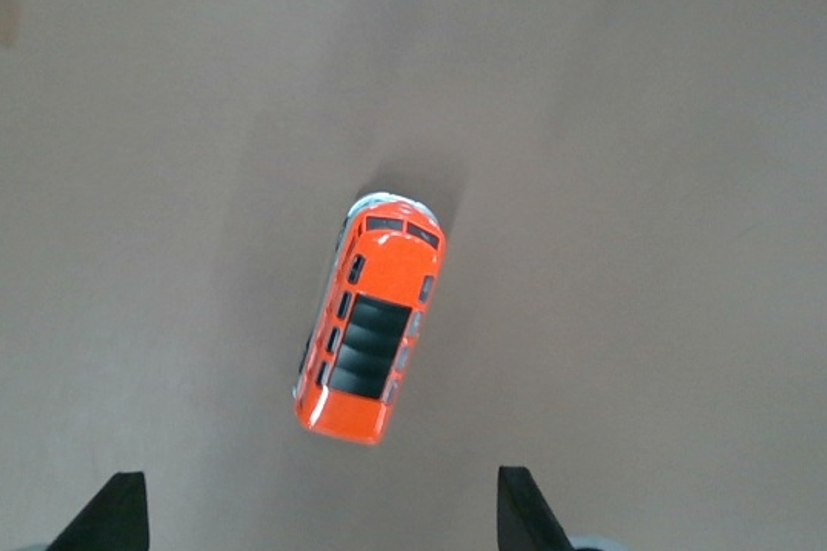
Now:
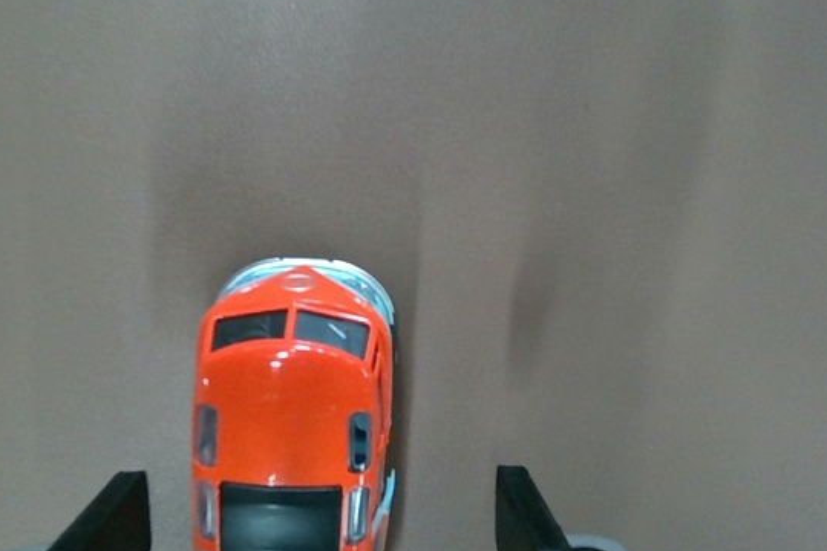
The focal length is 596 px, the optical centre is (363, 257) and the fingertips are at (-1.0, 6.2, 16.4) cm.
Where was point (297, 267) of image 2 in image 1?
[399, 200]
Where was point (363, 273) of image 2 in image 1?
[430, 211]
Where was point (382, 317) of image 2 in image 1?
[442, 235]
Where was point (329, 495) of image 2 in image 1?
[406, 309]
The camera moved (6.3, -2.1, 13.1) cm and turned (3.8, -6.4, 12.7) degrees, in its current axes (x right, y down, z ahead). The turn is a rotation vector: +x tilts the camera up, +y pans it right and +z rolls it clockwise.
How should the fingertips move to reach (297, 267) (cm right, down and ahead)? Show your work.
Match in image 1: (399, 200)
Lens distortion: small
Without the rotation = (399, 200) rotated by (-3.8, 6.4, -12.7) degrees = (456, 225)
Disparity in x = 456 − 297 = 159 px
Pixels from centre = 456 − 363 = 93 px
Depth = (focal length × move right − pixels from centre × move ahead) ÷ disparity = (596 × 6.3 − 93 × 13.1) ÷ 159 = (3754.8 − 1218.3) ÷ 159 = 2536.5 ÷ 159 = 16.0 cm
Right of the camera = (x − centre x) × depth ÷ focal length = (297 − 363) × 16.0 ÷ 596 = -1.8 cm
Down from the camera = (y − centre y) × depth ÷ focal length = (267 − 257) × 16.0 ÷ 596 = 0.3 cm
From the fingertips = (right, down, depth) − fingertips = (-1.8, 0.3, 16.0) − (-1.0, 6.2, 16.4) = (-0.8, -5.9, -0.4) cm
Is that point where the fingertips would close? no
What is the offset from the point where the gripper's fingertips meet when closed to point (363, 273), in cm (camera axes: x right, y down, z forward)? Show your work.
Match in image 1: (430, 211)
Lens distortion: small
Without the rotation = (430, 211) rotated by (-3.8, 6.4, -12.7) degrees = (490, 229)
Disparity in x = 490 − 363 = 127 px
Pixels from centre = 490 − 363 = 127 px
Depth = (focal length × move right − pixels from centre × move ahead) ÷ disparity = (596 × 6.3 − 127 × 13.1) ÷ 127 = (3754.8 − 1663.7) ÷ 127 = 2091.1 ÷ 127 = 16.5 cm
Right of the camera = (x − centre x) × depth ÷ focal length = (363 − 363) × 16.5 ÷ 596 = 0.0 cm
Down from the camera = (y − centre y) × depth ÷ focal length = (273 − 257) × 16.5 ÷ 596 = 0.4 cm
From the fingertips = (right, down, depth) − fingertips = (0.0, 0.4, 16.5) − (-1.0, 6.2, 16.4) = (1.0, -5.8, 0.1) cm
Is that point where the fingertips would close? no
